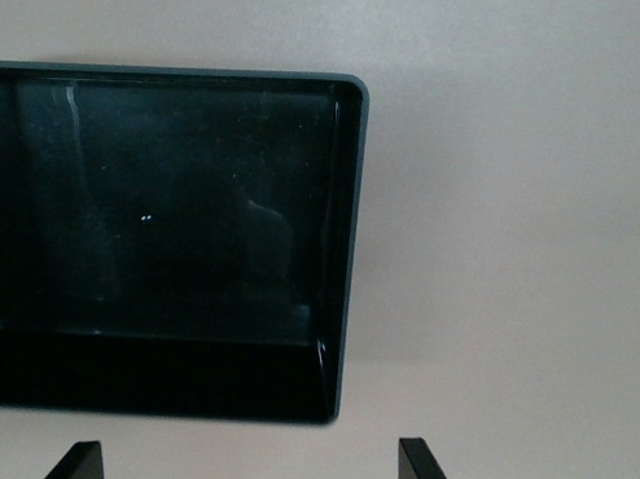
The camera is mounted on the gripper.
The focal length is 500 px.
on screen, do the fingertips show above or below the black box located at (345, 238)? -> The fingertips appear below the black box located at (345, 238) in the photo.
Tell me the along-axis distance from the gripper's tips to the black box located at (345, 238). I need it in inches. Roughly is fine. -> Something like 7 in.
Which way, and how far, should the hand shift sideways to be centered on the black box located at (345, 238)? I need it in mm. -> Probably 53 mm right.
